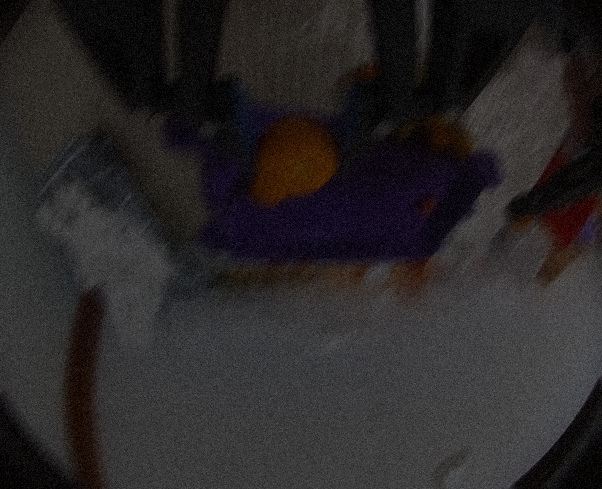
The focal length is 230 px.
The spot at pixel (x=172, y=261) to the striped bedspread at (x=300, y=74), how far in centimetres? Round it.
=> ~28 centimetres
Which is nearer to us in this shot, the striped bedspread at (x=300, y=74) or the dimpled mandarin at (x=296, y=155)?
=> the dimpled mandarin
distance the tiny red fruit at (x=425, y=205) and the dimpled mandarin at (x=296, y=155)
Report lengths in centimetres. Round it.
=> ~26 centimetres
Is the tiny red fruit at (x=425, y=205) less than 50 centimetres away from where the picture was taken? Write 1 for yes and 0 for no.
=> 1
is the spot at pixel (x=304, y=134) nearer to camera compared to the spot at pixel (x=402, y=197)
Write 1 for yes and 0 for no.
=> 1
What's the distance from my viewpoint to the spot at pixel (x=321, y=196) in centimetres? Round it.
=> ~28 centimetres
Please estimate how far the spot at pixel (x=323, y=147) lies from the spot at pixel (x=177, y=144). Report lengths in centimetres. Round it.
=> ~15 centimetres
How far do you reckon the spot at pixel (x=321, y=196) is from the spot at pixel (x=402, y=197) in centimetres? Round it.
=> ~11 centimetres
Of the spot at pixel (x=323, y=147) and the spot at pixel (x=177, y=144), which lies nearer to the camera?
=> the spot at pixel (x=323, y=147)
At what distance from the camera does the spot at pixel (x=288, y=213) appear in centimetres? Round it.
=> ~30 centimetres
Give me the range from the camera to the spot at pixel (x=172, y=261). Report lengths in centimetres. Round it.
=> ~30 centimetres
